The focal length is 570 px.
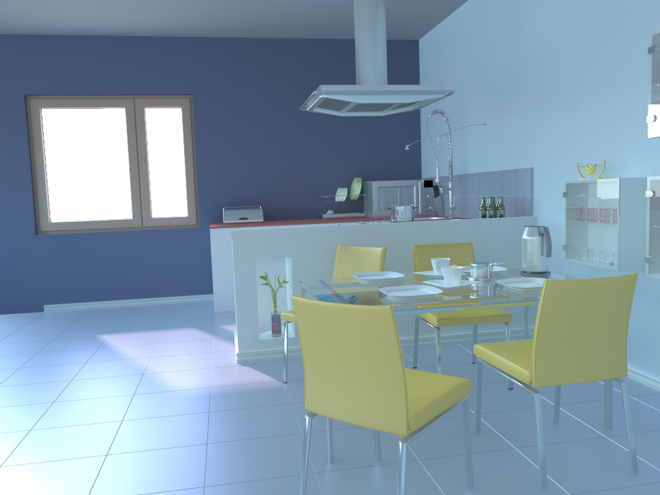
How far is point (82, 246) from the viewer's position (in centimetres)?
531

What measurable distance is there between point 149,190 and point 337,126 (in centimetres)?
192

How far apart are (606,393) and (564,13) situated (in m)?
2.21

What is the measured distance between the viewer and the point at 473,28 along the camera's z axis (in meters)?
4.52

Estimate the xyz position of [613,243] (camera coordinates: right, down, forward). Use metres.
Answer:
(1.38, -0.02, 2.78)

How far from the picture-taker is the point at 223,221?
17.1ft

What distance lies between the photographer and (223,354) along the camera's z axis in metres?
3.65

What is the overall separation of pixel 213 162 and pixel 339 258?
264 centimetres

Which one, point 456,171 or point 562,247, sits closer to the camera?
point 562,247

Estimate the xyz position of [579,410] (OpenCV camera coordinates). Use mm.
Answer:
(1109, 723, 2538)

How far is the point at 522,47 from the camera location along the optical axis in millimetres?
3812

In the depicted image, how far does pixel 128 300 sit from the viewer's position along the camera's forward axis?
543cm

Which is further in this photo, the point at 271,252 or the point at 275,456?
the point at 271,252

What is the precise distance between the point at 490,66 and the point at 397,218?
1.48 meters

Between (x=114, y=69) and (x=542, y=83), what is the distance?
3.74m

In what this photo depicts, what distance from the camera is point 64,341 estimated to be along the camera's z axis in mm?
4125

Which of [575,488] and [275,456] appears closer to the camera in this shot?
[575,488]

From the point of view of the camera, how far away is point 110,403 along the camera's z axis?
2829mm

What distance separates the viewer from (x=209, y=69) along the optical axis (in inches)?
212

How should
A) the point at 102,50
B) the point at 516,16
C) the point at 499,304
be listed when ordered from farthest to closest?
the point at 102,50, the point at 516,16, the point at 499,304

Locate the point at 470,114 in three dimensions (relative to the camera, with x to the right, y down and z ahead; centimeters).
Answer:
(114, -108, 465)

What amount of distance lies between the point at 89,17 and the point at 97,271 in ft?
7.28

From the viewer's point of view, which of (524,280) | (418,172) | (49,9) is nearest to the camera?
(524,280)
